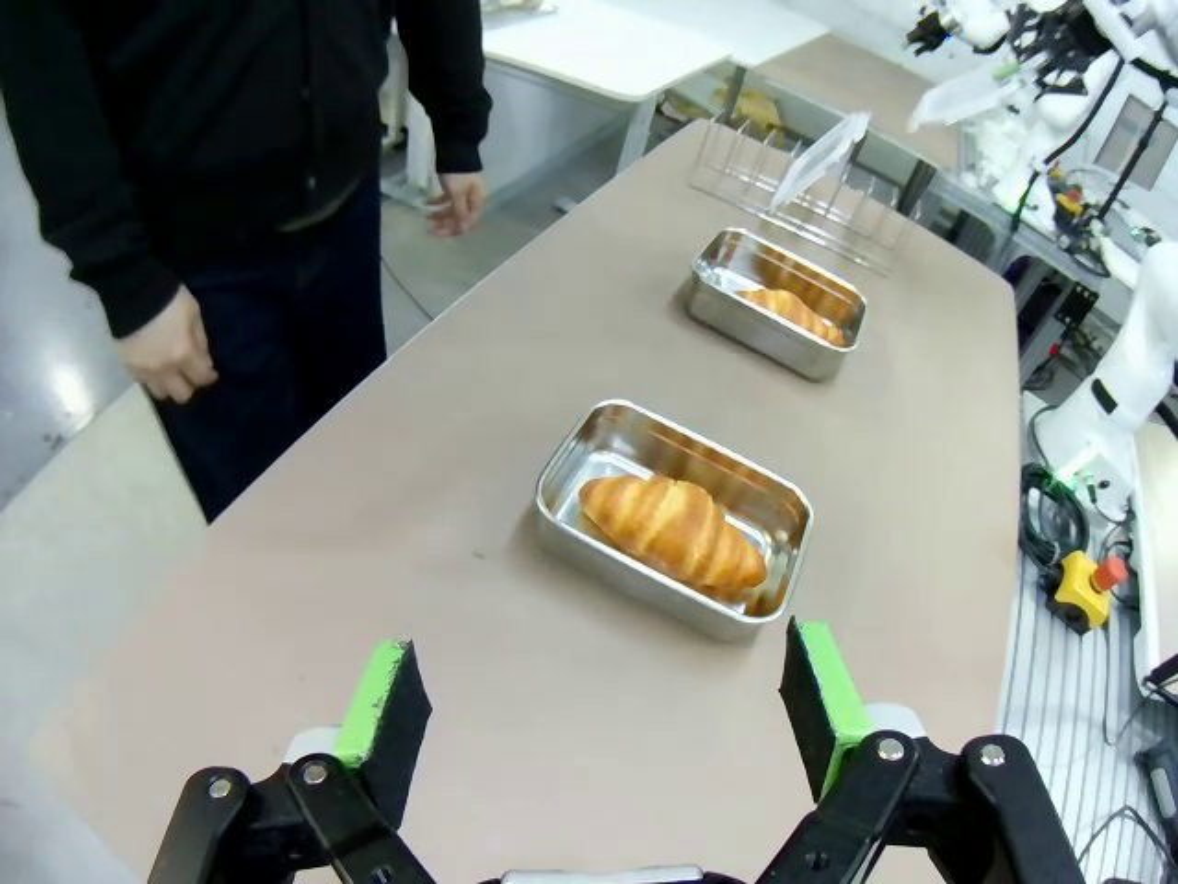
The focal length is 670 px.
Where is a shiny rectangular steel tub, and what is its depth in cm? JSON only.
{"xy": [619, 437], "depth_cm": 50.5}
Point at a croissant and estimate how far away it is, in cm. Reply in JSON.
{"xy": [659, 520], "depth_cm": 45.7}
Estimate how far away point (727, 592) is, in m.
0.457
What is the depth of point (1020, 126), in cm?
191.6
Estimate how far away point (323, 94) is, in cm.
49.6
